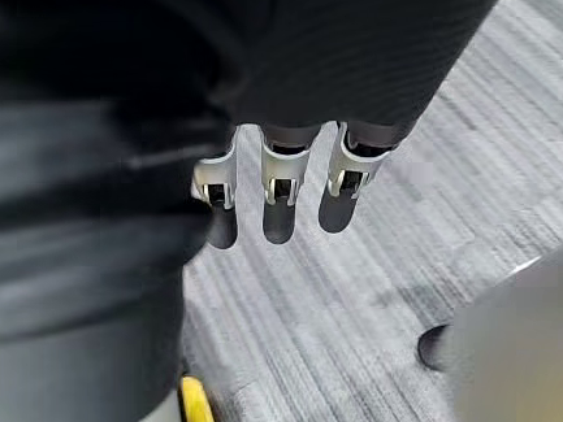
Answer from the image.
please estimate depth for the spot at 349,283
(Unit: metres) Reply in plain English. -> The depth of the spot at 349,283 is 0.611 m.
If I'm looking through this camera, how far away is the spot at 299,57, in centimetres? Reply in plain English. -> The distance between the lens and the spot at 299,57 is 6.8 cm.
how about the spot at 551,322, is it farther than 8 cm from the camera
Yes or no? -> yes
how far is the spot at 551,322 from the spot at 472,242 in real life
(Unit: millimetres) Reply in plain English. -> The distance separating the spot at 472,242 and the spot at 551,322 is roughly 454 mm.
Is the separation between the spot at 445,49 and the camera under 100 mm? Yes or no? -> yes
